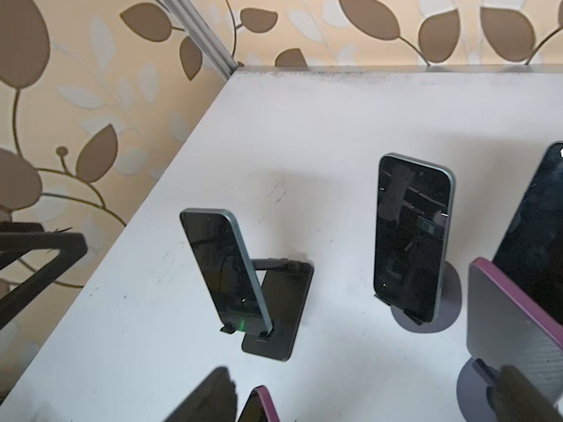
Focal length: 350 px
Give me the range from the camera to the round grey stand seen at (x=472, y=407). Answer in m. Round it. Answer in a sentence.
The camera sees the round grey stand seen at (x=472, y=407) at a depth of 0.31 metres.

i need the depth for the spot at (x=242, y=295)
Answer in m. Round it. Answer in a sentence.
The spot at (x=242, y=295) lies at roughly 0.40 metres from the camera.

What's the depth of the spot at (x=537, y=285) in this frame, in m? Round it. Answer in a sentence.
From where the picture was taken, the spot at (x=537, y=285) is about 0.24 metres away.

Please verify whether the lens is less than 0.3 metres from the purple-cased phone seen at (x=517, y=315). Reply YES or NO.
YES

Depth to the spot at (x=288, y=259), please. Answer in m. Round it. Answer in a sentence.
The z-distance from the camera to the spot at (x=288, y=259) is 0.49 metres.

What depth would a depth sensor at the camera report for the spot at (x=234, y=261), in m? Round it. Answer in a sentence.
The camera is separated from the spot at (x=234, y=261) by 0.38 metres.

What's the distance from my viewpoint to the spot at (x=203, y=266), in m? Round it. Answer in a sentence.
The range from the camera to the spot at (x=203, y=266) is 0.42 metres.

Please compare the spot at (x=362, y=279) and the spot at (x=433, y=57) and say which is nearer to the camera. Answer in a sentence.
Of the spot at (x=362, y=279) and the spot at (x=433, y=57), the one in front from the camera's view is the spot at (x=362, y=279).

